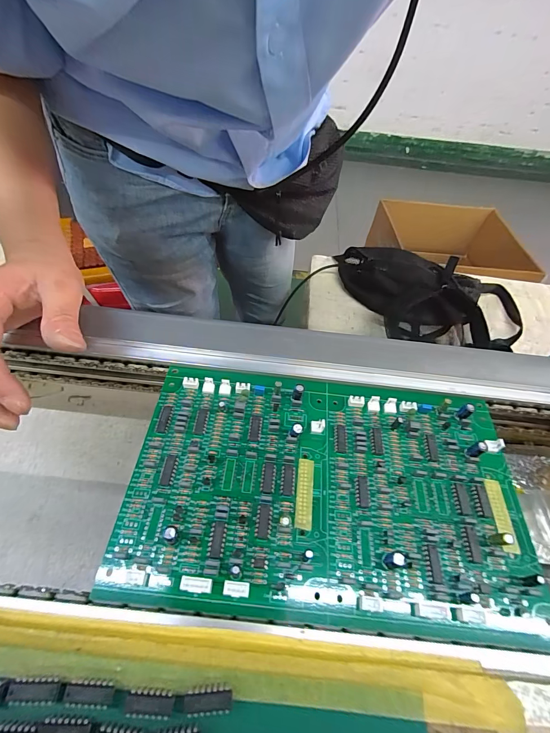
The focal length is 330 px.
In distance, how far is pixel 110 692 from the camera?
0.136 m

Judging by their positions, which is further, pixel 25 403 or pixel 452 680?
pixel 25 403

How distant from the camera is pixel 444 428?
24.0 centimetres

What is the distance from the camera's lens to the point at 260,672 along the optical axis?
0.147 meters

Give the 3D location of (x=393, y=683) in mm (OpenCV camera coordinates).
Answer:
(53, 141, 148)

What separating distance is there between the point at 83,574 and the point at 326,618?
0.201 m

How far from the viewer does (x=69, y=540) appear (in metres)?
0.274

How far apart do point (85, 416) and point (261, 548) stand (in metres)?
0.245

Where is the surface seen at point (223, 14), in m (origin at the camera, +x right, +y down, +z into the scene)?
(-0.025, -0.171, 0.161)

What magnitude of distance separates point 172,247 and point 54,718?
44.3 cm

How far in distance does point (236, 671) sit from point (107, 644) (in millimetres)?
60

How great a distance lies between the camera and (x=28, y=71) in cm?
24.4

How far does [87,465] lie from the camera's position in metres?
0.312

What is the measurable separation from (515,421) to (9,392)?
1.179ft

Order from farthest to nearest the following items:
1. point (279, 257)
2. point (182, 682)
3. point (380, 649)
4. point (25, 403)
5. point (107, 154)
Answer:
1. point (279, 257)
2. point (107, 154)
3. point (25, 403)
4. point (380, 649)
5. point (182, 682)

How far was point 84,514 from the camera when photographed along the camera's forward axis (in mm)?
288

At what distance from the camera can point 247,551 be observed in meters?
0.186

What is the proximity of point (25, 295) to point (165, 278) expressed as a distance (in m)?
0.300

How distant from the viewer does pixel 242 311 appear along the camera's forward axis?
0.784m

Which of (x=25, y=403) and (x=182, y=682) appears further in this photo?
(x=25, y=403)

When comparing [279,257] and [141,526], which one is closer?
[141,526]

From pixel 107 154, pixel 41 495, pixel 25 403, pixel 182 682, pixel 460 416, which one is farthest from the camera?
pixel 107 154

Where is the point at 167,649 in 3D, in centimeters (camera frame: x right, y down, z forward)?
(-4.9, 12.8, 15.0)
